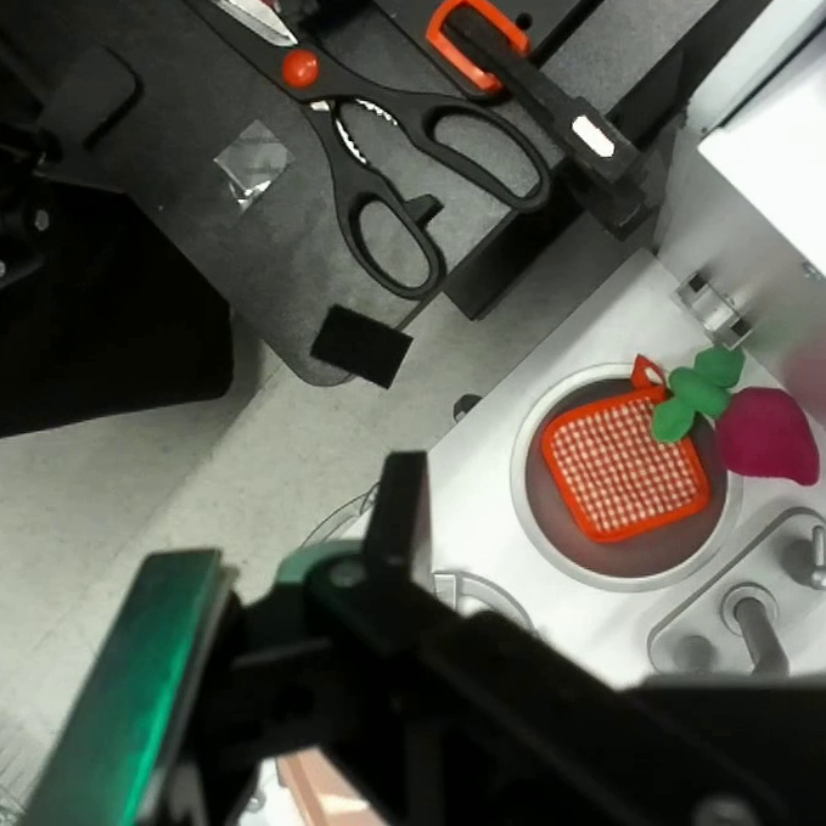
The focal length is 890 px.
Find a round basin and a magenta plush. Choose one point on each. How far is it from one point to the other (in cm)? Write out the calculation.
Round basin: at (634, 562), depth ≈ 63.5 cm
Magenta plush: at (767, 436), depth ≈ 59.1 cm
Gap across the image ≈ 12.4 cm
Depth gap = 63.5 - 59.1 = 4.4 cm
Distance = √(gap across the image² + depth gap²) = √(12.4² + 4.4²) = 13.2 cm
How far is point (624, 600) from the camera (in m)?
0.642
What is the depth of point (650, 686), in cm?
9.8
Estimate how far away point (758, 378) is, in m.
0.611
